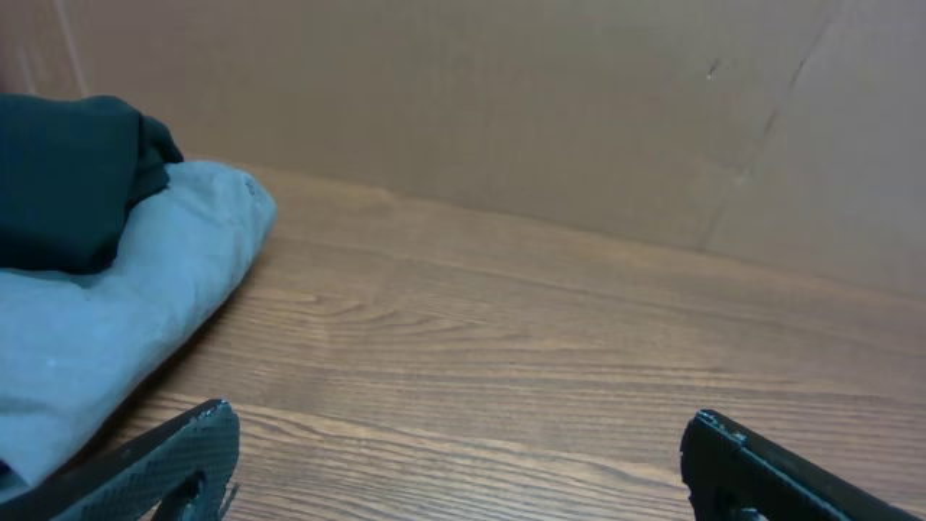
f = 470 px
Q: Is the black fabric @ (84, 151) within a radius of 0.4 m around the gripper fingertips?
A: Yes.
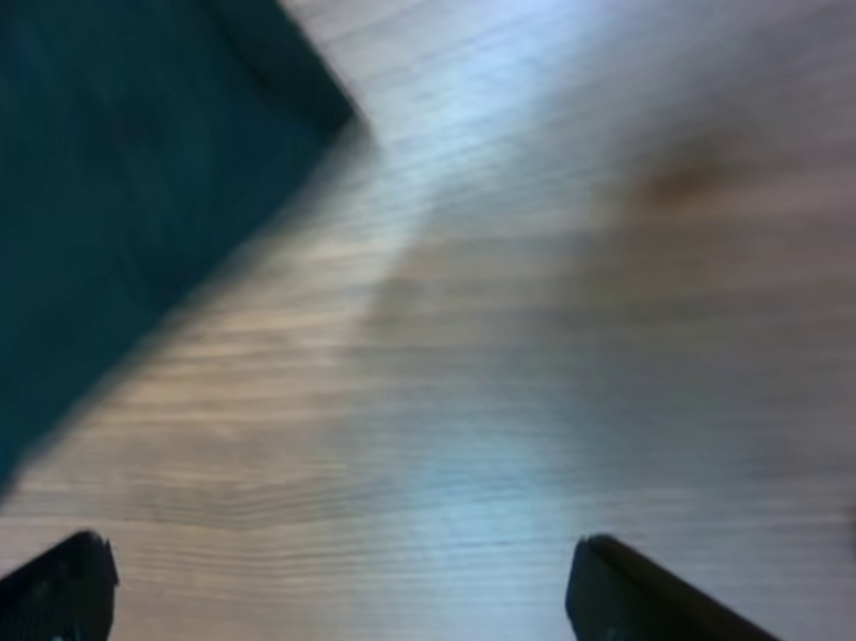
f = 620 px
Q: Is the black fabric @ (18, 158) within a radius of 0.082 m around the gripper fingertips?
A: No.
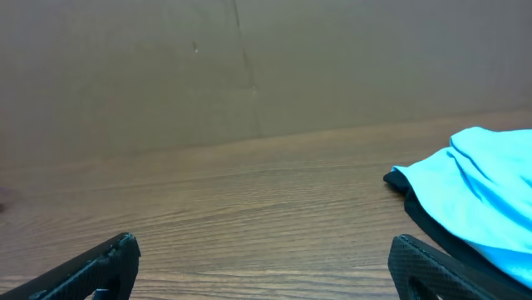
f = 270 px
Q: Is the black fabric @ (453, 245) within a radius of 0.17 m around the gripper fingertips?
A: No.
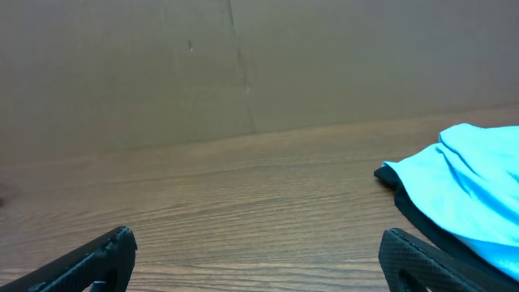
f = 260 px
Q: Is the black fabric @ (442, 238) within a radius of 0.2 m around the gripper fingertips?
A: No.
